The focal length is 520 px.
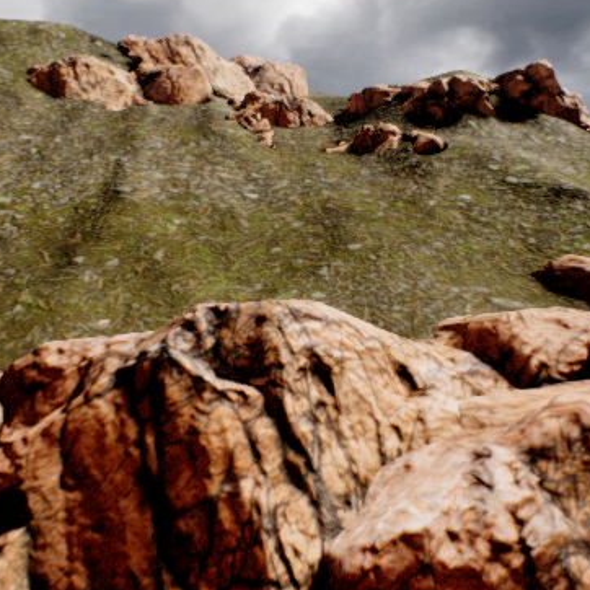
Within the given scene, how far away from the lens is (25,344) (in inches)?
1264

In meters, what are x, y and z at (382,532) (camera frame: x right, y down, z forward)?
(2.62, 6.85, 16.70)

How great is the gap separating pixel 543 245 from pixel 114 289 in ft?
106

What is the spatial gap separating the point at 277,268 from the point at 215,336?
15962 mm

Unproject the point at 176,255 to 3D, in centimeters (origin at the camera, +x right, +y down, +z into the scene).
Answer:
(-905, -332, 4046)

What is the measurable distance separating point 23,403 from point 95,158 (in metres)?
37.3

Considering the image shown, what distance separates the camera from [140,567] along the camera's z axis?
1930 centimetres

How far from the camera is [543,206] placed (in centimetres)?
4516

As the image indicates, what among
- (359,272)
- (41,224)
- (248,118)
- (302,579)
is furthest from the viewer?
(248,118)

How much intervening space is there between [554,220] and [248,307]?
3143 centimetres

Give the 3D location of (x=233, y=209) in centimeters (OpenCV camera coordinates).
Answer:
(-566, -819, 4810)

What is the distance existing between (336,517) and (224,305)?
992cm

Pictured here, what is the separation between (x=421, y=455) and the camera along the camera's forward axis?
21.6 metres

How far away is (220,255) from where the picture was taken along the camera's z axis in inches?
1613

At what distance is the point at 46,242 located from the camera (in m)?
42.2

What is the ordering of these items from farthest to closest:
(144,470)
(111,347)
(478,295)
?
(478,295) → (111,347) → (144,470)

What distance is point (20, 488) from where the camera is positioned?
2104 centimetres

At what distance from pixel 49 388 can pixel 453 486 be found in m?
17.1

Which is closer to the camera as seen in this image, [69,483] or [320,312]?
[69,483]

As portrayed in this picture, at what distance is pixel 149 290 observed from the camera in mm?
36541

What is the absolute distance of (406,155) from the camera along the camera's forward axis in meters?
55.9

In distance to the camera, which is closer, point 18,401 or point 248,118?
point 18,401

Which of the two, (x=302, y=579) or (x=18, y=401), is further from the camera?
(x=18, y=401)
